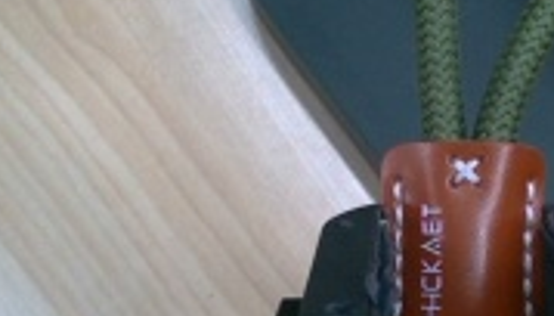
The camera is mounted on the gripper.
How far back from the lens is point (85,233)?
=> About 27.5 cm.
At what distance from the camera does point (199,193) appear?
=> About 27.3 cm.
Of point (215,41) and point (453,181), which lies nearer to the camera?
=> Point (453,181).
